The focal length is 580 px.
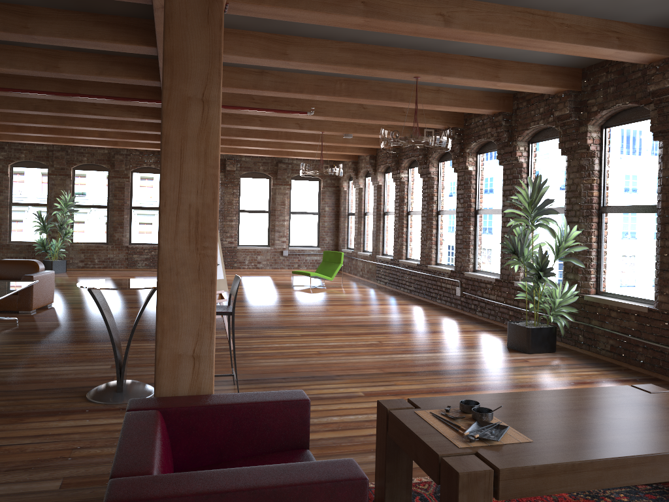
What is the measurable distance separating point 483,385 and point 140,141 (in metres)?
9.88

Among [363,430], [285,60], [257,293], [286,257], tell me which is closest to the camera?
[363,430]

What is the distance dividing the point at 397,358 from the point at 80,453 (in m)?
3.56

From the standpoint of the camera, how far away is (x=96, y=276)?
45.9 ft

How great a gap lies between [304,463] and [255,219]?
1489 centimetres

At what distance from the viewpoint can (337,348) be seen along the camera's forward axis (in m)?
6.76

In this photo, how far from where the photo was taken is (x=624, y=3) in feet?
16.1

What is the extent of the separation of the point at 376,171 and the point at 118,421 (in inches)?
414

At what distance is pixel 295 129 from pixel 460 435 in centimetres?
849

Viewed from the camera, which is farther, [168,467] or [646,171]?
[646,171]

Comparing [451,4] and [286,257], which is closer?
[451,4]

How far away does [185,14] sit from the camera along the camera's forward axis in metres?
2.88

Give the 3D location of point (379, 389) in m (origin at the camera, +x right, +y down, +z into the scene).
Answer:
(0.40, 1.46, 5.11)

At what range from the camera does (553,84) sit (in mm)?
6846

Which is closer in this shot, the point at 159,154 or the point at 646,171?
the point at 646,171

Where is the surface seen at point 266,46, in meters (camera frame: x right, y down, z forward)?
(-0.69, -1.83, 5.93)

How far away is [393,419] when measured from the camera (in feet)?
9.13

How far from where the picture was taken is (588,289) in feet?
22.6

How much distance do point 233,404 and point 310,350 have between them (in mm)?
3917

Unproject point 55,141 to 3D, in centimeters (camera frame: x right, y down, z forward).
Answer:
(-650, -192, 1346)

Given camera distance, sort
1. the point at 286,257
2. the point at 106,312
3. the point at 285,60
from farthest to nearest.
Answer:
the point at 286,257 → the point at 285,60 → the point at 106,312

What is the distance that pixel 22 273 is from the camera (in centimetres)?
902

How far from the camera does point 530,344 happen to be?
6700 mm
